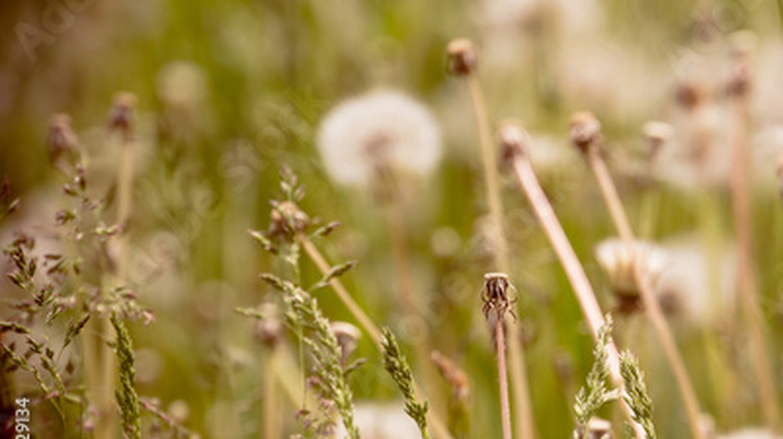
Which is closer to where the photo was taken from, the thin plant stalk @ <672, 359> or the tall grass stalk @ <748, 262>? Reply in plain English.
Closer: the thin plant stalk

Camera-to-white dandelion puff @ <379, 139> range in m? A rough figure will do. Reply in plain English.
The depth is 0.62 m.

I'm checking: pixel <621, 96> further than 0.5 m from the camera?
Yes.

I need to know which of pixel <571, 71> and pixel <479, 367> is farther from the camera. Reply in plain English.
That's pixel <571, 71>.

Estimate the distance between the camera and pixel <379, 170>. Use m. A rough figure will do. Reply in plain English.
I'd say 0.61 m.

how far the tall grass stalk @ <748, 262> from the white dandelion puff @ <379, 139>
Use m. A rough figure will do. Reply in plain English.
My estimate is 0.16 m.

